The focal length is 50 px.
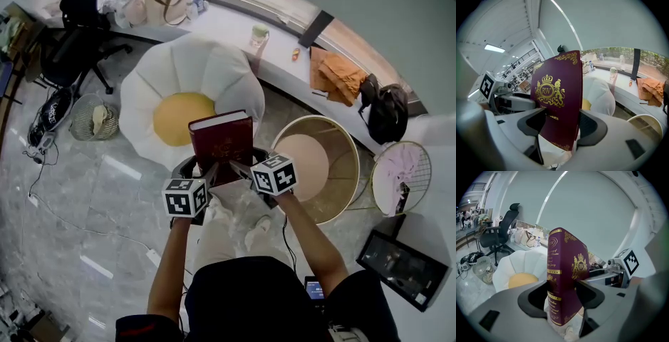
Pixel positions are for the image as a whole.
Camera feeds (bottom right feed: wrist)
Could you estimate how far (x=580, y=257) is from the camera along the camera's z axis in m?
0.13

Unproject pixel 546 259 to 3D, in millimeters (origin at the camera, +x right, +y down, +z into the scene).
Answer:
(-248, 39, 744)

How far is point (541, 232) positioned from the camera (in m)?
1.23

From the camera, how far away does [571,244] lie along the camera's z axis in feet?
0.37

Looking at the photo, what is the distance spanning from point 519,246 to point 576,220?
117.6 cm

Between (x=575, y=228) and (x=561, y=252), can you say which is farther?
(x=575, y=228)

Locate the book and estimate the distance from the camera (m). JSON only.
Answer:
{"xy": [565, 267], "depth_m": 0.100}

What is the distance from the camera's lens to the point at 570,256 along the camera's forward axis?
0.354 feet

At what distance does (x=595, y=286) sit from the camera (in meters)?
0.07

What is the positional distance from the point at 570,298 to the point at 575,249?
12.0cm

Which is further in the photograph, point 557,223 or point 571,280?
point 557,223

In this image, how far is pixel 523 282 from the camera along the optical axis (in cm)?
51.4

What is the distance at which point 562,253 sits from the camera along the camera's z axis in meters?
0.10

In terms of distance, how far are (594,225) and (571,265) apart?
0.96 meters

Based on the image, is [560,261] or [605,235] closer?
[560,261]

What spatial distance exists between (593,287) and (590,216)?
3.295 feet

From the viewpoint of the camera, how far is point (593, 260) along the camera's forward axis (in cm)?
130.7

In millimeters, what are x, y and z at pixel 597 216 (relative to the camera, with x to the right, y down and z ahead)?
(599, -676, 612)
